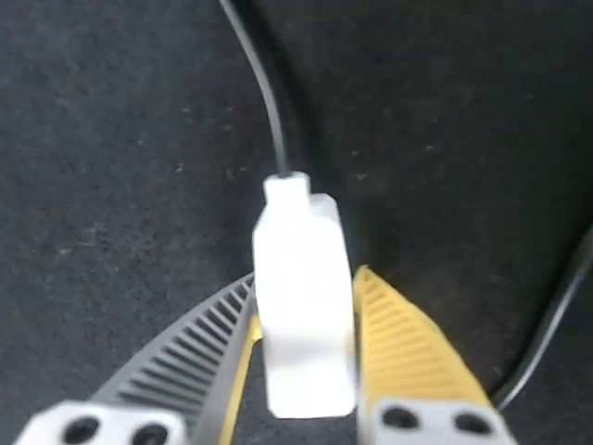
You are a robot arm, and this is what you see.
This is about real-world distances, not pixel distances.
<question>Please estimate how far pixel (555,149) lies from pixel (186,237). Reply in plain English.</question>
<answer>About 9.6 centimeters apart.</answer>
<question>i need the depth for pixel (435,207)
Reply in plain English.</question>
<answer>Looks like 11.0 centimeters.</answer>
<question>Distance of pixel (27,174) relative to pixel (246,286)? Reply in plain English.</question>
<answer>I'd say 6.5 centimeters.</answer>
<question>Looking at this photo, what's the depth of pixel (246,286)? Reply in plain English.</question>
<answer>That's 11.6 centimeters.</answer>
